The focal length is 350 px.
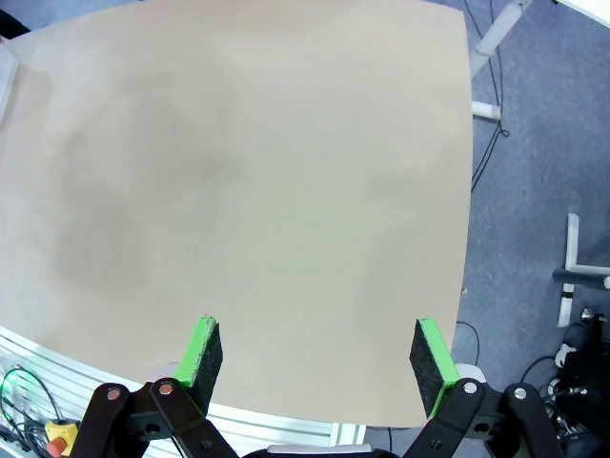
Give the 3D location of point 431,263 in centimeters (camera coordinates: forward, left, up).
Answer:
(40.2, -15.3, -3.2)

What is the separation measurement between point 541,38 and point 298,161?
1.699 m

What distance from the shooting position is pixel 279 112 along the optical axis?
1.376 feet

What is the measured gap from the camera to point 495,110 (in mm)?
1237

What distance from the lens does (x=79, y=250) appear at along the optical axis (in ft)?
1.439

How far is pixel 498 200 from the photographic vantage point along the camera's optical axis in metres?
1.256

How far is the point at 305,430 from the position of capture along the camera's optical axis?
0.553 m

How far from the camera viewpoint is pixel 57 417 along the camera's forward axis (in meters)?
0.595

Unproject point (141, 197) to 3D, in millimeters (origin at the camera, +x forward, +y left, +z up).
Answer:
(431, 221, 54)

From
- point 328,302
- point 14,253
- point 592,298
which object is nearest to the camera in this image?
point 328,302

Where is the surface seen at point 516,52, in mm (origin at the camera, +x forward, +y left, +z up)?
(1247, -989, 863)

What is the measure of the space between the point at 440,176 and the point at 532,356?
4.283 ft

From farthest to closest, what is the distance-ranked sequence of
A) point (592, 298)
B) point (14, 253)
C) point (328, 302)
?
point (592, 298), point (14, 253), point (328, 302)

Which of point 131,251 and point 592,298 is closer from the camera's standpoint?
point 131,251

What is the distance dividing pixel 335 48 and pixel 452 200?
9.92 inches

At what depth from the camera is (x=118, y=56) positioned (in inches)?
17.42

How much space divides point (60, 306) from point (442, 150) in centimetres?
59.9

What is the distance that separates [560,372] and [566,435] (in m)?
0.348

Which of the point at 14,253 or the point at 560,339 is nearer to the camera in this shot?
the point at 14,253

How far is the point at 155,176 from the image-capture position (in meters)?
0.430

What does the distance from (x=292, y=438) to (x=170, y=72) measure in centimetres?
63.4

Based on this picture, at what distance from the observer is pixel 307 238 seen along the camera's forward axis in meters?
0.414

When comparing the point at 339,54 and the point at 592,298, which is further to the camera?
the point at 592,298
